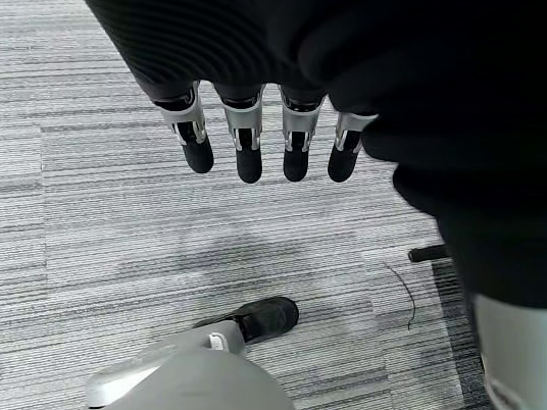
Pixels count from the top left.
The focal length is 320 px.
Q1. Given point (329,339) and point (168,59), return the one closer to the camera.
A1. point (168,59)

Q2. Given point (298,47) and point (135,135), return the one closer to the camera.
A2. point (298,47)

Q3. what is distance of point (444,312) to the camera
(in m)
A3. 0.58

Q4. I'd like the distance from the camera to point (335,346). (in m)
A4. 0.54

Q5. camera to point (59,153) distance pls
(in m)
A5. 0.56

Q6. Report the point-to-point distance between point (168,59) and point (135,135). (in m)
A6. 0.55

